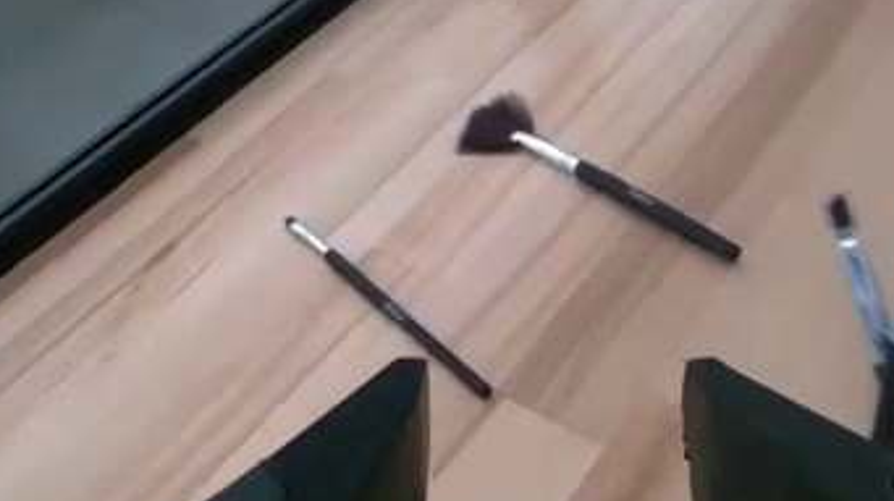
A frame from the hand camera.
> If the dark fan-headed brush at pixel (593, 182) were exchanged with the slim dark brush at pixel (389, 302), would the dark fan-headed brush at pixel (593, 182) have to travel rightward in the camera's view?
no
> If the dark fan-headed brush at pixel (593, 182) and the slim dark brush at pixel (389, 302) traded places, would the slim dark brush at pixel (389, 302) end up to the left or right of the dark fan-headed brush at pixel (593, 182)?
right
